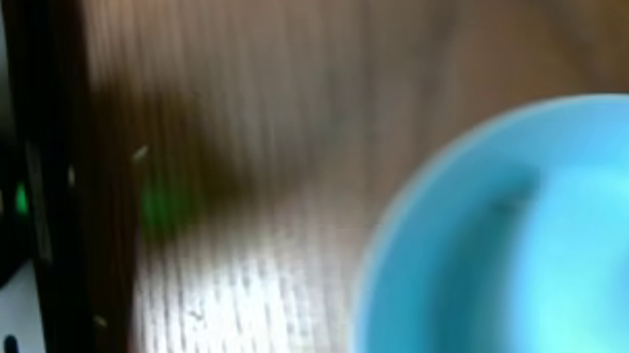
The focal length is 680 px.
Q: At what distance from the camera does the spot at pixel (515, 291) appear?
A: 19.7 cm
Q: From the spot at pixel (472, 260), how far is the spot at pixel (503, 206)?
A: 1.9 cm
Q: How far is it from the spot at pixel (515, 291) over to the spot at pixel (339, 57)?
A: 9.8 cm
